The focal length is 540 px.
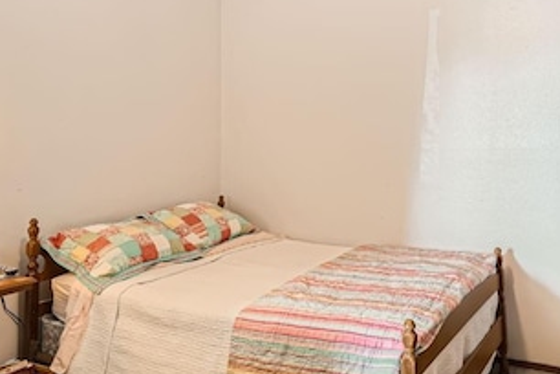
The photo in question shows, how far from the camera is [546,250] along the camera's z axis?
113 inches

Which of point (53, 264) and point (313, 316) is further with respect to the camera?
point (53, 264)

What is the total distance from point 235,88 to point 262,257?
1.47 m

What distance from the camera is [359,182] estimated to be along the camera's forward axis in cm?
354

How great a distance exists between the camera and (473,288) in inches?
96.0

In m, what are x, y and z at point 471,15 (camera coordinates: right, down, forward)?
(1.15, -1.03, 3.05)

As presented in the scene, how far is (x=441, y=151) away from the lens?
320 centimetres

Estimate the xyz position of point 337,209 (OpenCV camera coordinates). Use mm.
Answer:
(407, 149, 3650)

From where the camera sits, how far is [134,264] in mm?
2925

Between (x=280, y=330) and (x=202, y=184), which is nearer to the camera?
(x=280, y=330)

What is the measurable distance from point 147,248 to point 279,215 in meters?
1.15

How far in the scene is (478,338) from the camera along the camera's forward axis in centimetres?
245

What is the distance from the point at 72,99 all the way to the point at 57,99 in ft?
0.28

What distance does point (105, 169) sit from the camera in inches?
133

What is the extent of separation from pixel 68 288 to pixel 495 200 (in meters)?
2.33

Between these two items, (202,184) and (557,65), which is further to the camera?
(202,184)

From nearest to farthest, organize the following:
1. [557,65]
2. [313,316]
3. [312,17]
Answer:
[313,316] < [557,65] < [312,17]

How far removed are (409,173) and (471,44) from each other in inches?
34.2

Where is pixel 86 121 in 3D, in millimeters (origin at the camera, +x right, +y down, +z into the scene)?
(-1088, -384, 3270)

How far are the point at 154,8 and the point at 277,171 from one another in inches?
53.5

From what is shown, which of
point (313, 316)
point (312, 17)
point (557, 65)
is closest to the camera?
point (313, 316)

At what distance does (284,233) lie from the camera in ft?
12.9

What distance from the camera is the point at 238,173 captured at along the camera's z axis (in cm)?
411
